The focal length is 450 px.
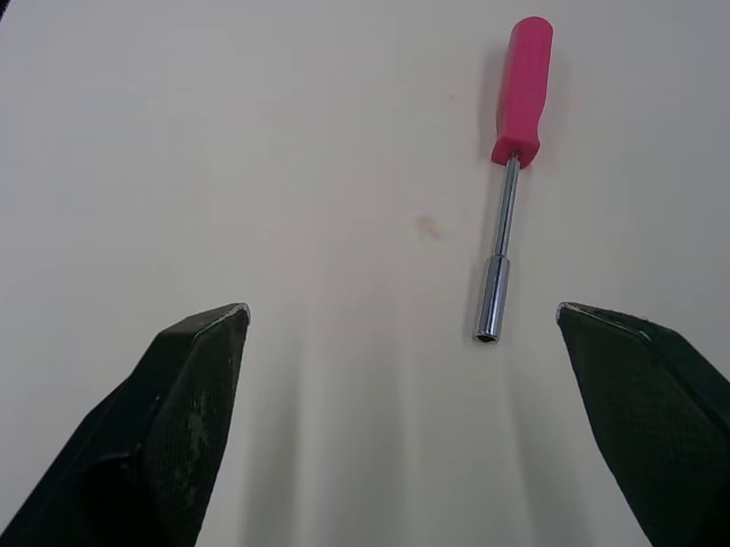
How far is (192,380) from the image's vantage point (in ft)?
0.227

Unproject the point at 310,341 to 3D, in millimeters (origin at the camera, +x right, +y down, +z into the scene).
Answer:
(-20, 24, 159)

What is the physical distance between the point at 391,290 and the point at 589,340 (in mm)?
88

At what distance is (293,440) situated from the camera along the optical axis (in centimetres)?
14.4

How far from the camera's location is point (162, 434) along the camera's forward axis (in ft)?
0.197

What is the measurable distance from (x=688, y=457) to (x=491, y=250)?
12.0 cm

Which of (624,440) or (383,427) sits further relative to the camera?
(383,427)

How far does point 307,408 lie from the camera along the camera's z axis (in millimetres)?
149

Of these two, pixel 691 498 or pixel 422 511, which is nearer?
pixel 691 498

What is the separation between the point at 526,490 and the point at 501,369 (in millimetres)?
38

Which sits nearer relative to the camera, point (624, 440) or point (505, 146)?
point (624, 440)

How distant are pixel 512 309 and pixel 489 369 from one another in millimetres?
25

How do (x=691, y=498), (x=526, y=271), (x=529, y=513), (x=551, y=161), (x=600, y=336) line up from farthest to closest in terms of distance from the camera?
(x=551, y=161) → (x=526, y=271) → (x=529, y=513) → (x=600, y=336) → (x=691, y=498)

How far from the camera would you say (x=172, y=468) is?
0.062 meters

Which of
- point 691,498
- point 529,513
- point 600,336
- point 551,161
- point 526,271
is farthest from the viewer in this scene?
point 551,161

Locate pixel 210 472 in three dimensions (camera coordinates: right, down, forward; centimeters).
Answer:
(-2.6, 3.4, 7.5)

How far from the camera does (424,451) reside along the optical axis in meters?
0.145

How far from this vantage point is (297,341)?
15.8 centimetres

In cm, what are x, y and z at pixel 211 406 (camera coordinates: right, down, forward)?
(-2.6, 2.3, 7.6)

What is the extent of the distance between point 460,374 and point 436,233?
57mm

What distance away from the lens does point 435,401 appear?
152mm

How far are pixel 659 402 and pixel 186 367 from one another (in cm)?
7.2

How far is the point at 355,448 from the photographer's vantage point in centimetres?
14.4
